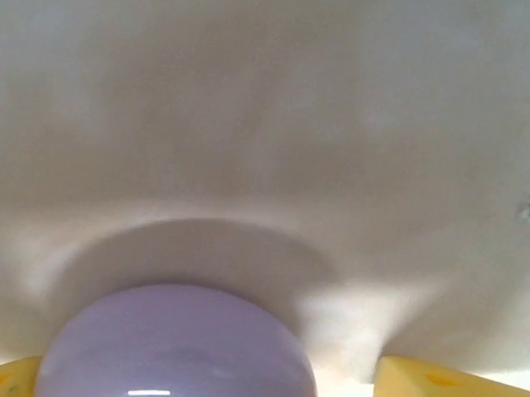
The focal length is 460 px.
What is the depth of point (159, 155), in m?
0.066
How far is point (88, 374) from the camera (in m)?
0.075
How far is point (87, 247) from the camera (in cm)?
7.6
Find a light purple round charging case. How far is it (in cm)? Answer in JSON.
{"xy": [170, 382], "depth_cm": 7.4}
